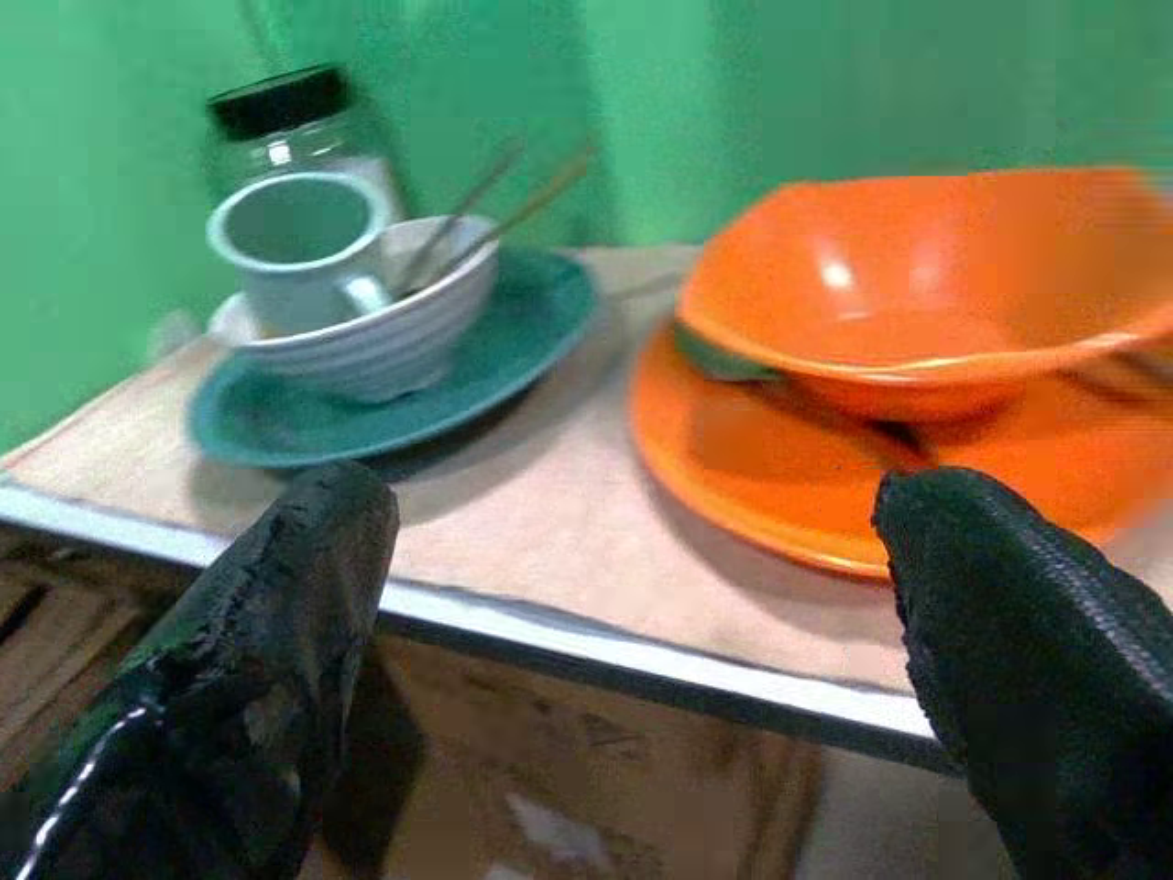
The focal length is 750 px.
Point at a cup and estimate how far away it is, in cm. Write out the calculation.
Pixel: (286, 270)
Edges: (237, 269), (383, 228)
Size in pixels = sqrt((383 - 237)**2 + (269 - 228)**2) = 152 px
Real size ~ 6.7 cm
Depth = focal length * real size / size in pixels = 750 * 6.7 / 152 = 33.1 cm
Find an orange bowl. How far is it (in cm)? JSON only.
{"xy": [909, 297], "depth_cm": 34.4}
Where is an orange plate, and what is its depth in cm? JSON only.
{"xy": [1085, 444], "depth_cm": 24.9}
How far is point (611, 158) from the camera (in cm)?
48.7
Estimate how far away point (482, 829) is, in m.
0.81
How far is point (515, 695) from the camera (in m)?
0.56
